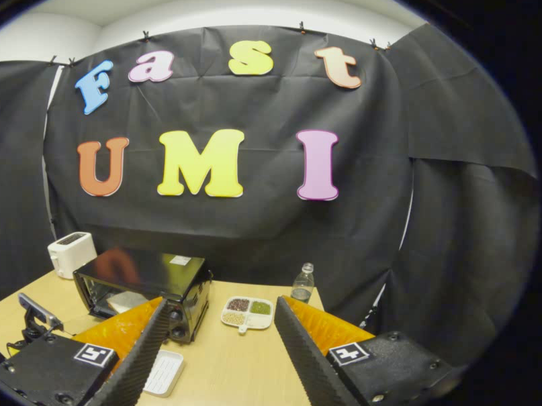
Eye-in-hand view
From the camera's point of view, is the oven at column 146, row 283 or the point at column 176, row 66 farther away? the point at column 176, row 66
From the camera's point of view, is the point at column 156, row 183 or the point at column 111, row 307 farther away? the point at column 156, row 183
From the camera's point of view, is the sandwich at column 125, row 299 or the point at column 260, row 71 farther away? the point at column 260, row 71
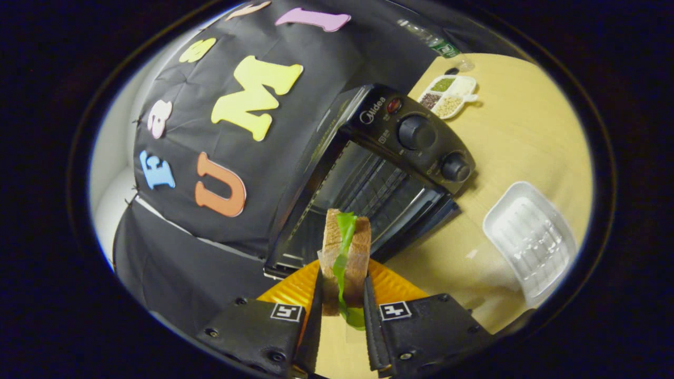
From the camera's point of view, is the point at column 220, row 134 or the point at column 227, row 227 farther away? the point at column 227, row 227
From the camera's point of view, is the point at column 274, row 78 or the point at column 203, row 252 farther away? the point at column 203, row 252
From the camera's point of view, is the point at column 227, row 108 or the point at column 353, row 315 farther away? the point at column 227, row 108
